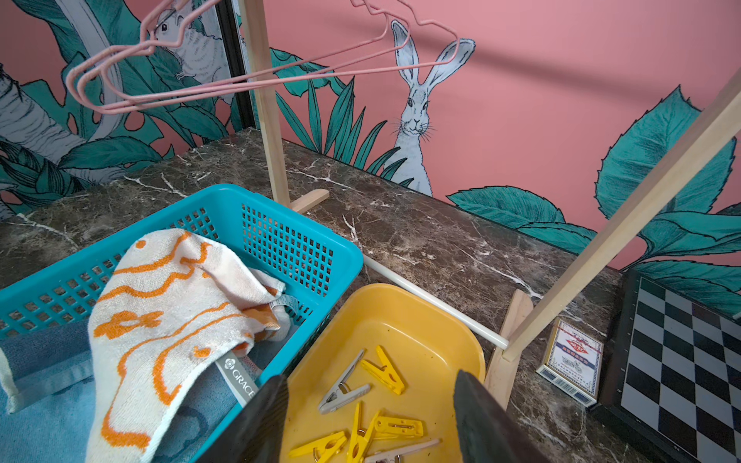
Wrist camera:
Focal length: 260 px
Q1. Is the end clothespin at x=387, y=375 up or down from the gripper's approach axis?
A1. For pointing at the end clothespin at x=387, y=375, the required vertical shift in the gripper's frame is down.

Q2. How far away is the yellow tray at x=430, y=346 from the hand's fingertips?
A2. Straight-line range from the fingertips to the yellow tray: 26.9 centimeters.

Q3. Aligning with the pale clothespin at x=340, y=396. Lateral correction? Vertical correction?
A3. The in-plane displacement between the gripper axis and the pale clothespin at x=340, y=396 amounts to 3.1 centimeters left and 18.7 centimeters down.

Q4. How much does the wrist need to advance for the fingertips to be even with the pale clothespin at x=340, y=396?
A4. In the pointing direction, the distance still to close between the jaws and the pale clothespin at x=340, y=396 is 12.2 centimeters.

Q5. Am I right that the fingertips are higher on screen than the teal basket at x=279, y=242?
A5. No.

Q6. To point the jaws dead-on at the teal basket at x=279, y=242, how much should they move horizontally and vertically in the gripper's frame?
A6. Aligning the claw with the teal basket at x=279, y=242 in the end effector's frame takes 13.0 centimeters left and 8.4 centimeters down.

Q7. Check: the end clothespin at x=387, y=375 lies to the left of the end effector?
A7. no

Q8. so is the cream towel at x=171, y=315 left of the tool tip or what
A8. yes

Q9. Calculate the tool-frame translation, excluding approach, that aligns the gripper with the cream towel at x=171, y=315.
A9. To center the cream towel at x=171, y=315 on the tool axis, the gripper moves 20.2 centimeters left and 9.6 centimeters down.

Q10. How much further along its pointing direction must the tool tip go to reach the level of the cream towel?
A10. The fingertips would draw even with the cream towel after a forward move of 13.9 centimeters.

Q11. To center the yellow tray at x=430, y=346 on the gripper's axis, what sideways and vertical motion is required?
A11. Aligning the claw with the yellow tray at x=430, y=346 in the gripper's own frame takes 8.1 centimeters right and 18.1 centimeters down.

